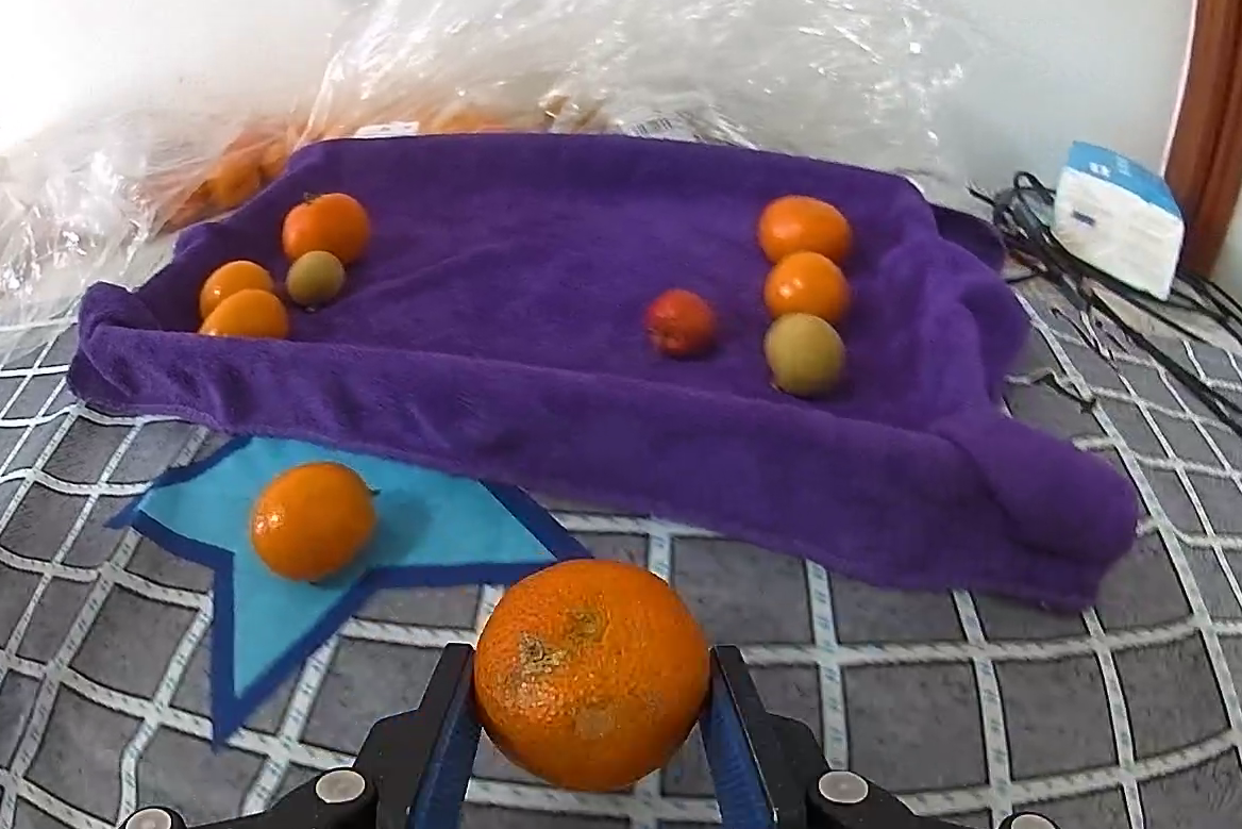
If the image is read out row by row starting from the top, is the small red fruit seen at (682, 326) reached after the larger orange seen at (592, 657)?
no
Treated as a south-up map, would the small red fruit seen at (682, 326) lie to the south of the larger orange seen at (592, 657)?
yes
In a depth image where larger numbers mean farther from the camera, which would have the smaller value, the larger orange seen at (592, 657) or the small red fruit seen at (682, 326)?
the larger orange
